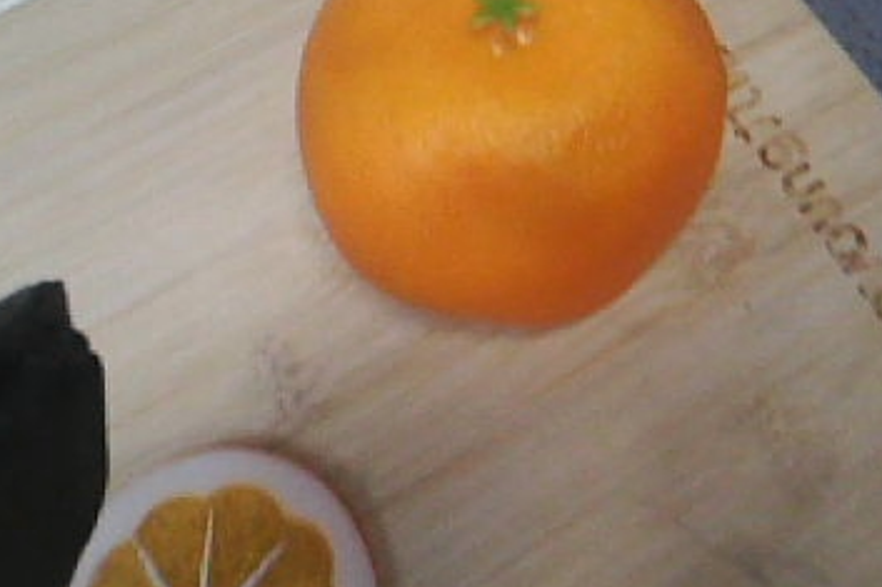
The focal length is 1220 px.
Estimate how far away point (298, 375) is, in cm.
22.5
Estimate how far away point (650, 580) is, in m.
0.208
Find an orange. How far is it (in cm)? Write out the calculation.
Position in the image: (513, 106)
Endpoints: (301, 87), (723, 140)
Size in the image = sqrt((723 - 301)^2 + (140 - 87)^2) = 425 px
Physical size: about 7.2 cm
Distance from the camera = focal length * physical size / size in the image = 1220 * 7.2 / 425 = 20.7 cm
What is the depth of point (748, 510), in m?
0.213
